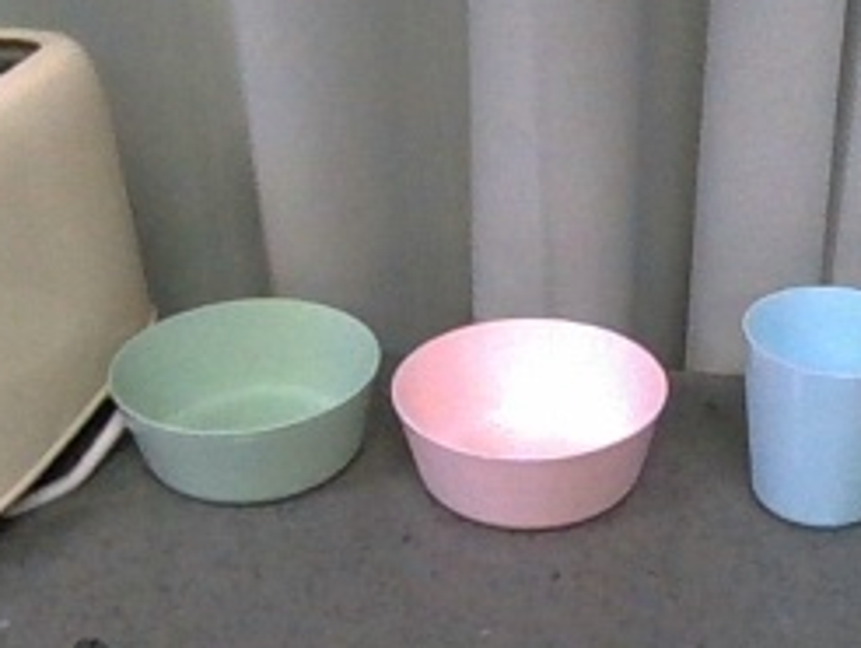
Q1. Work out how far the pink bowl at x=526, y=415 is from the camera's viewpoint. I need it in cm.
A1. Looks like 63.3 centimeters.

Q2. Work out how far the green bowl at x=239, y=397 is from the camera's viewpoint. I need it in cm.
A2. Looks like 64.9 centimeters.

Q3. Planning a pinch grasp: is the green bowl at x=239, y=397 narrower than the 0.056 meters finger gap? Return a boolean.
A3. false

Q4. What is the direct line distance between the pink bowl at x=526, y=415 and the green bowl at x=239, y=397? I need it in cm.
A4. It's about 13.5 centimeters.

